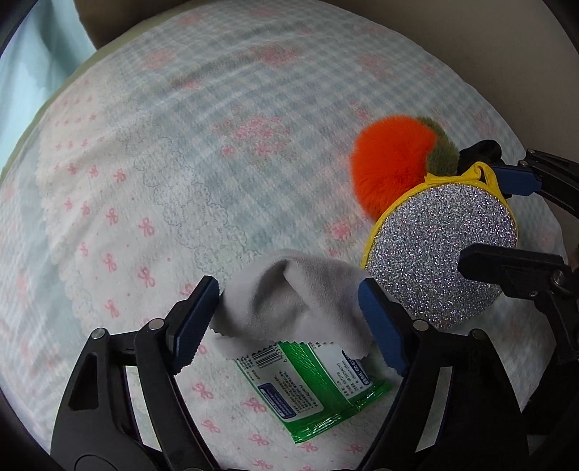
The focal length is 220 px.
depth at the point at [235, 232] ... 15.6 cm.
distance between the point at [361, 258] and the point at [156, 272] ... 15.3 cm.
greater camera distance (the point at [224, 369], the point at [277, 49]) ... The point at [277, 49].
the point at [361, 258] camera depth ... 15.3 cm.
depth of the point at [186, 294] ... 14.2 cm.
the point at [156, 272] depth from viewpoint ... 14.4 cm.
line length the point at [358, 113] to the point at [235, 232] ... 16.2 cm.
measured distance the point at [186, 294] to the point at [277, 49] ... 29.4 cm.
